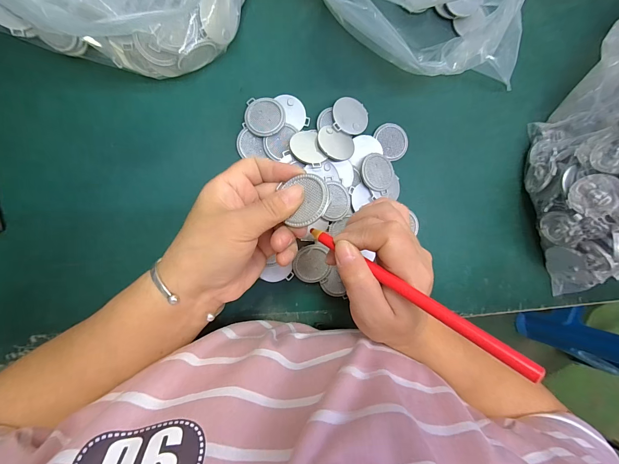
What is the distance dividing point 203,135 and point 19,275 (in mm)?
214

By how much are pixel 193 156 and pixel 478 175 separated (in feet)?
1.056

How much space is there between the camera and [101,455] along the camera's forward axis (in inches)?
5.53

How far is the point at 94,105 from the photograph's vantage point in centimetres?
27.9

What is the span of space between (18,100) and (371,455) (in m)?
0.397

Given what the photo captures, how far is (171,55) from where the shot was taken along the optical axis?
255 mm

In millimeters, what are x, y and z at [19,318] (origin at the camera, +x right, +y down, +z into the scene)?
(-272, 81, 277)

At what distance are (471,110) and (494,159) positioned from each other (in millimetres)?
64

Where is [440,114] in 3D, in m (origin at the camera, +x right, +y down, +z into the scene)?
(0.150, -0.135, 0.339)

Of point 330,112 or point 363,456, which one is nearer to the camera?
point 363,456

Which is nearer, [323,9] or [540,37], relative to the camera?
[323,9]

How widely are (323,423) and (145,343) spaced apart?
0.429 ft

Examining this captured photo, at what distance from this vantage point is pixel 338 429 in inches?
6.36

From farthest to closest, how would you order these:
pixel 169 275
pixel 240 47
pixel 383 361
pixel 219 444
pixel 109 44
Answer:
pixel 240 47 > pixel 109 44 > pixel 383 361 > pixel 169 275 > pixel 219 444

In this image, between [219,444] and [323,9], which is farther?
[323,9]

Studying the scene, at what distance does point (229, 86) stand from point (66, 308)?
26.9 centimetres

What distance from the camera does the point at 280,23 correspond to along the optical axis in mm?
307

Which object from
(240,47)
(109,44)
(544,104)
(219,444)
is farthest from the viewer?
(544,104)

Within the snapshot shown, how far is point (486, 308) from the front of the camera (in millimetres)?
357

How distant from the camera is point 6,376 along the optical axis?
0.200 meters

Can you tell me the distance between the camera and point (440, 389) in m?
0.209

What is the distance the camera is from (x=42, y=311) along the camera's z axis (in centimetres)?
28.0

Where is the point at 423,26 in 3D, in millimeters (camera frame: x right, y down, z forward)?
(130, -235, 340)
